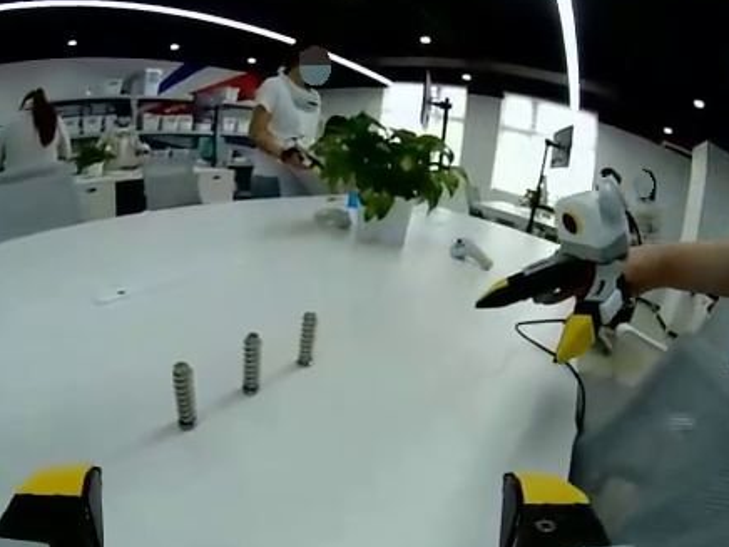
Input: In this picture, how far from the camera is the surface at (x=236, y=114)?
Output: 17 feet
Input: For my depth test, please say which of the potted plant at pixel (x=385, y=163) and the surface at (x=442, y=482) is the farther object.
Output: The potted plant at pixel (x=385, y=163)
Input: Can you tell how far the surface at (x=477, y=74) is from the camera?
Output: 17 feet
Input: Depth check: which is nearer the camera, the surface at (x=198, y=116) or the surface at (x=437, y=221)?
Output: The surface at (x=437, y=221)
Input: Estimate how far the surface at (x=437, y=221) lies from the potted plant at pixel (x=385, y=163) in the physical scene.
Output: 2 feet
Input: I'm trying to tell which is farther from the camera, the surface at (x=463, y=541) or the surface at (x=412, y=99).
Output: The surface at (x=412, y=99)
